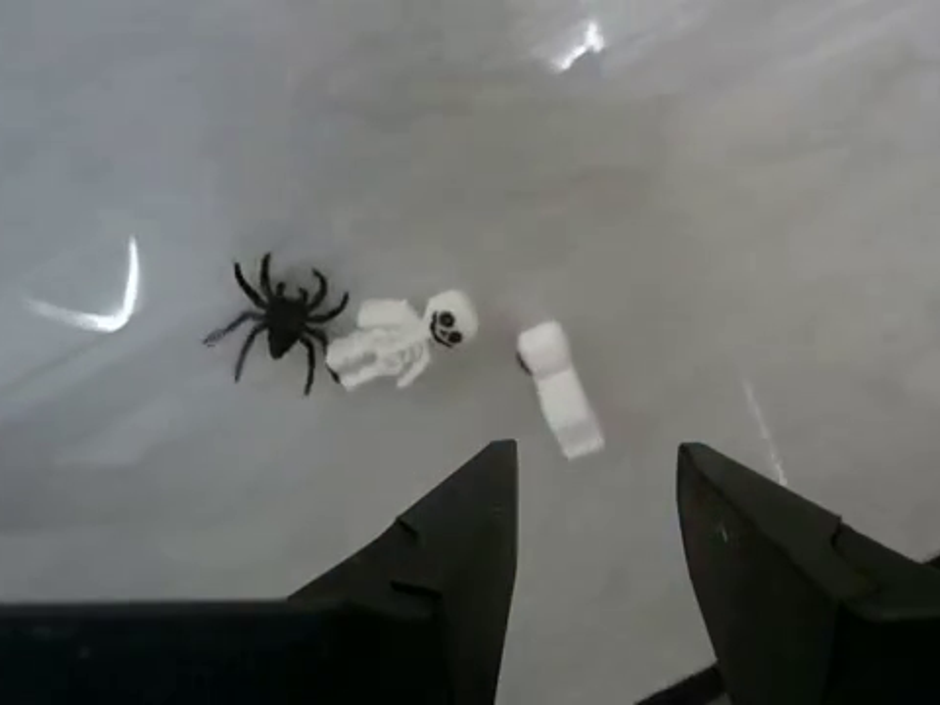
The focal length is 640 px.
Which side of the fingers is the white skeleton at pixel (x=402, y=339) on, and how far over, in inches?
1.7 in to the left
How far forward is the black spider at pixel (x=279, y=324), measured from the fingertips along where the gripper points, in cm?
~4.1 cm
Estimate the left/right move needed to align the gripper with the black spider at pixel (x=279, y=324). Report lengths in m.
0.070 m to the left
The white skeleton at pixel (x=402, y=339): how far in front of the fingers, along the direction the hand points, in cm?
~4.1 cm
